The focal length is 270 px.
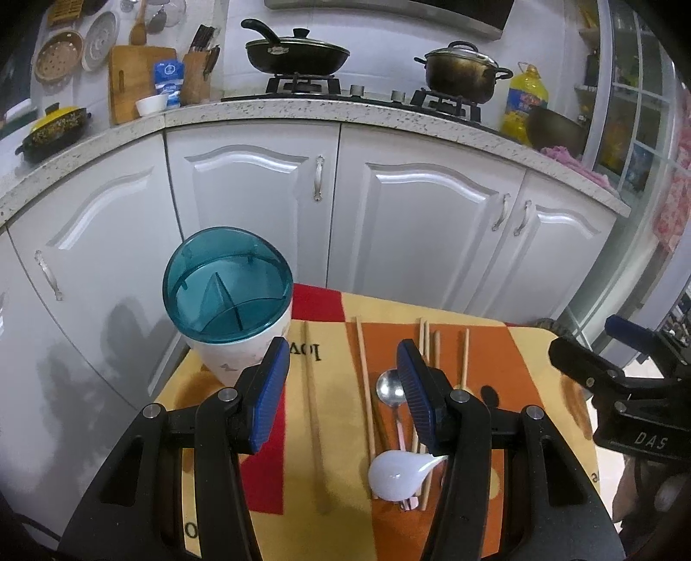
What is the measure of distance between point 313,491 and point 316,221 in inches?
22.09

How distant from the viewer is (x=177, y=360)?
2.351 feet

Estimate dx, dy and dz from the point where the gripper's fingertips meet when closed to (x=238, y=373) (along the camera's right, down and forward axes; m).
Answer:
(-0.095, 0.048, 0.091)

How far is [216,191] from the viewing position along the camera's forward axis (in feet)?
1.948

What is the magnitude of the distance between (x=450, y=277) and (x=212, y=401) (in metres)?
0.724

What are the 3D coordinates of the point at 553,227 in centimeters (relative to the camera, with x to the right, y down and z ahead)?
(58.2, -15.3, 55.2)

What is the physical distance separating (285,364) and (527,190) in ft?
2.203

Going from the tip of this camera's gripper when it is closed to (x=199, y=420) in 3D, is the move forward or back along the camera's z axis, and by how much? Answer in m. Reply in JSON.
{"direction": "back", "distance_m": 0.068}

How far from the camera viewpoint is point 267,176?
56.4 cm

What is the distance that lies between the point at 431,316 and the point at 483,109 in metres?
0.961

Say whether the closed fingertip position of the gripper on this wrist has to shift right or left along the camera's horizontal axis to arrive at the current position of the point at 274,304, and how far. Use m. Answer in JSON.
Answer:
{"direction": "left", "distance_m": 0.060}

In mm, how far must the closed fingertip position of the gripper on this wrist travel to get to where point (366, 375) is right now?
178

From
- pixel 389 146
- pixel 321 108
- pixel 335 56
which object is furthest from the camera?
pixel 335 56

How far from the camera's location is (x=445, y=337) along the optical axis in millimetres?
348

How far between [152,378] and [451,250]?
0.904 m

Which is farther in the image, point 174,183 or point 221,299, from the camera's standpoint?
point 174,183

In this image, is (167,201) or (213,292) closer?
(213,292)

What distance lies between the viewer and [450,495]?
41mm

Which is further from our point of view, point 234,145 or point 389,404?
point 234,145

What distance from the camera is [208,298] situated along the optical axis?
0.818ft

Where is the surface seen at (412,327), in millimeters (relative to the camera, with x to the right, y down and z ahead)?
(98, 63, 360)

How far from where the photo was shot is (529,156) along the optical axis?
0.432 meters

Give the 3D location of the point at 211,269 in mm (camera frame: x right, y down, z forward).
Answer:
(-137, -13, 255)

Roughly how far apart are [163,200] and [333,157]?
46.0 centimetres

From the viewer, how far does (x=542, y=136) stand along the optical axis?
0.552m

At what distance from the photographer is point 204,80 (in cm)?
66.3

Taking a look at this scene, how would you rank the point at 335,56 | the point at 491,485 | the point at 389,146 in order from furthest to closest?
1. the point at 335,56
2. the point at 389,146
3. the point at 491,485
